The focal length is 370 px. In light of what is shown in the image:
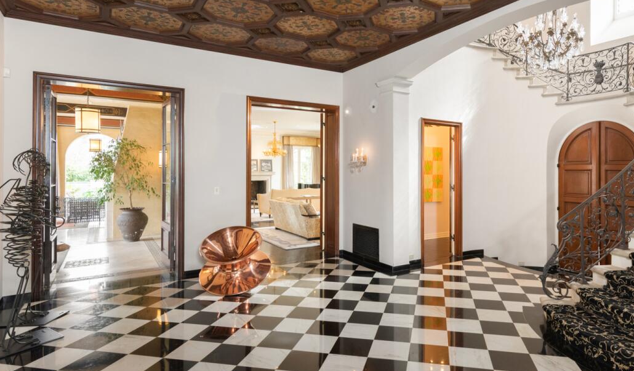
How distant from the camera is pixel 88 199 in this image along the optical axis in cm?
1294

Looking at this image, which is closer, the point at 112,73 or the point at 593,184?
the point at 112,73

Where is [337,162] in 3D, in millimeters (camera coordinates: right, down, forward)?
(381, -394, 6437)

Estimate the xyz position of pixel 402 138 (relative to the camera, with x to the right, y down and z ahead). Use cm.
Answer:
(127, -68, 535)

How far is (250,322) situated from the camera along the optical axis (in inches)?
147

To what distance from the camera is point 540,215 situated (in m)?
6.51

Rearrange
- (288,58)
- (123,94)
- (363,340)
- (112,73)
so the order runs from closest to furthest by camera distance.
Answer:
(363,340)
(112,73)
(288,58)
(123,94)

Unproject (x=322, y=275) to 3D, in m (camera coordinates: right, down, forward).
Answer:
(0.11, 1.26, 5.35)

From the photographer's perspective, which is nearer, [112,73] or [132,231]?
[112,73]

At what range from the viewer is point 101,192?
28.9 ft

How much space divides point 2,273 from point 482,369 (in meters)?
4.97

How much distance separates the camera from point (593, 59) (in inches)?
259

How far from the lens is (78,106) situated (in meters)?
8.62

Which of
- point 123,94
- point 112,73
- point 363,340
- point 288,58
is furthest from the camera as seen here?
point 123,94

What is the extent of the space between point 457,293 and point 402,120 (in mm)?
2479

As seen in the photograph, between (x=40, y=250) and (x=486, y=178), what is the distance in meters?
6.50

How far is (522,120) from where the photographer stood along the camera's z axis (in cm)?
659

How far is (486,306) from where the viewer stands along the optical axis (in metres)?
3.89

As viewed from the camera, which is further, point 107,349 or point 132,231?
point 132,231

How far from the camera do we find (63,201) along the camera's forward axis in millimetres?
11273

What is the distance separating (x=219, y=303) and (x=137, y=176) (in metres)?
5.53

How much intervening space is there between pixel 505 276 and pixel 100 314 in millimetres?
4872

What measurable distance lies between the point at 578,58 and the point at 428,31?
161 inches
